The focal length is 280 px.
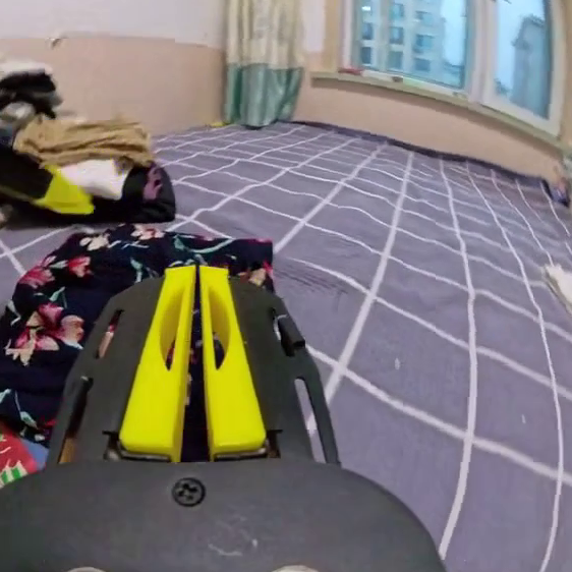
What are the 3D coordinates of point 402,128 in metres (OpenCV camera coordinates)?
(0.966, -1.178, 1.983)

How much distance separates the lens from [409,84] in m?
1.792

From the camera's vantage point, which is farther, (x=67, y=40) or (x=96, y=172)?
(x=67, y=40)

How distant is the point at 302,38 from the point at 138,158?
2095mm

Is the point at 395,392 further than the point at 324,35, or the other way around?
the point at 324,35

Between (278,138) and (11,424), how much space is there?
6.301 feet

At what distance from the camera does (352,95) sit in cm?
197.8

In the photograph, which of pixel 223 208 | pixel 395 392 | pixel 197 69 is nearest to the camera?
pixel 395 392

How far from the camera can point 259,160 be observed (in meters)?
1.252

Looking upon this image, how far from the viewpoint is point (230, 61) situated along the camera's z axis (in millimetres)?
1778

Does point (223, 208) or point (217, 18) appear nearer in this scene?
point (223, 208)

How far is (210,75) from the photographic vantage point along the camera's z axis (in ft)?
6.048

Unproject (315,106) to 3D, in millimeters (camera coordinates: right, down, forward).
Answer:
(311, -1470, 2126)

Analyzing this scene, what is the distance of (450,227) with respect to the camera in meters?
0.958

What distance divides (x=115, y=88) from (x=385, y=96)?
75.70 inches

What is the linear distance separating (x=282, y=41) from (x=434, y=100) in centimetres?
124.1

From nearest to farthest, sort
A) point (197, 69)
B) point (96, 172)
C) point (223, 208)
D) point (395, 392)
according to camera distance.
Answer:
point (395, 392) → point (96, 172) → point (223, 208) → point (197, 69)

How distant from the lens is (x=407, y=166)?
1571 mm

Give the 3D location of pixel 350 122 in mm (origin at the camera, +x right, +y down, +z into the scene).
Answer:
(582, -1291, 2105)

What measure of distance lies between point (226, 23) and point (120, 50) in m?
1.023

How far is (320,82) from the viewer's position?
2002 mm

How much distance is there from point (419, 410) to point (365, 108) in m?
2.289

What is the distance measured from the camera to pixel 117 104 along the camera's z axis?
51.12 inches
